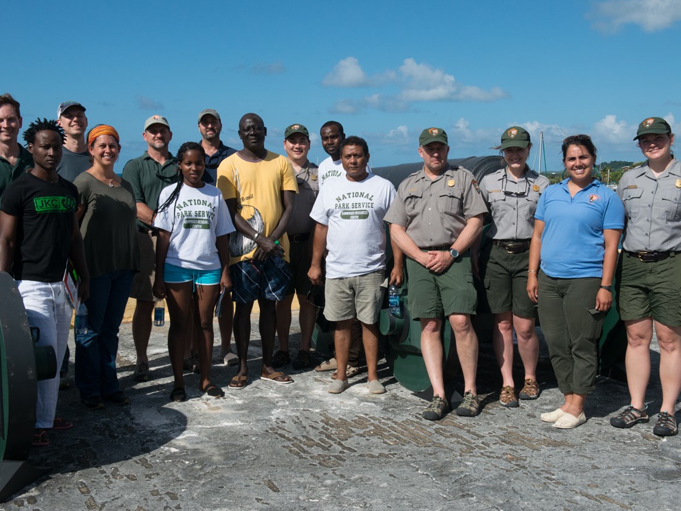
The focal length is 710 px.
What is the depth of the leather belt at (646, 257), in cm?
430.9
